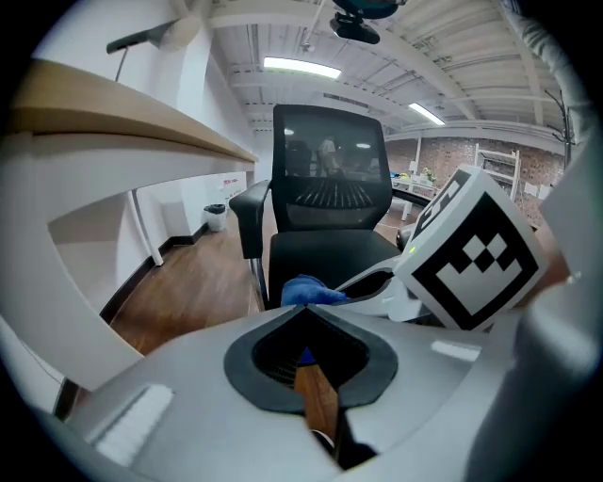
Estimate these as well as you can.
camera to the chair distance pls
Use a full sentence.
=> The chair sits 0.478 meters from the camera.
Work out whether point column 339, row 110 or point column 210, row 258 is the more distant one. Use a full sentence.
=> In this photo, of point column 339, row 110 and point column 210, row 258, the more distant one is point column 210, row 258.
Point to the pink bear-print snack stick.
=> The camera can't see the pink bear-print snack stick from here.
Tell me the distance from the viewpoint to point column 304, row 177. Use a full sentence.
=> In this image, the depth of point column 304, row 177 is roughly 0.487 meters.
